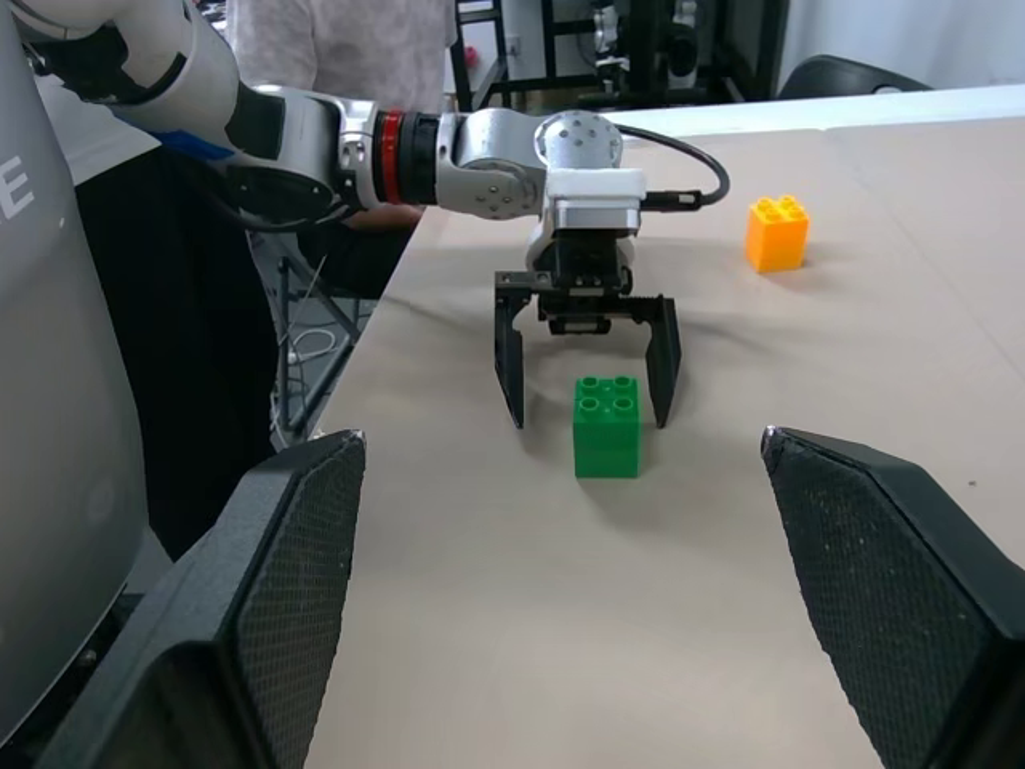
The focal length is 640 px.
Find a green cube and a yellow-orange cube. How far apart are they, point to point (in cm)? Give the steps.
Green cube: pixel (606, 404), depth ≈ 28.8 cm
Yellow-orange cube: pixel (777, 223), depth ≈ 40.9 cm
Gap across the image ≈ 17.2 cm
Depth gap = 40.9 - 28.8 = 12.1 cm
Straight-line distance = sqrt(gap across the image^2 + depth gap^2) = sqrt(17.2^2 + 12.1^2) = 21.0 cm
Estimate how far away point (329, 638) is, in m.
0.081
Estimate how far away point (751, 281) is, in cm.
42.7
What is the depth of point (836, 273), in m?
0.425
